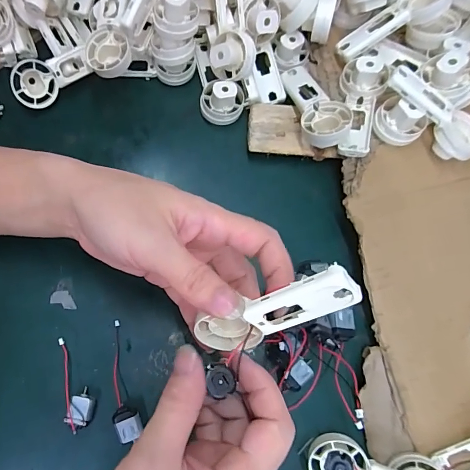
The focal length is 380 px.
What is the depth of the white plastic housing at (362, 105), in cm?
32.7
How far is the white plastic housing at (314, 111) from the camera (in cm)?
33.4
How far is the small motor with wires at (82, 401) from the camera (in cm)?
29.9
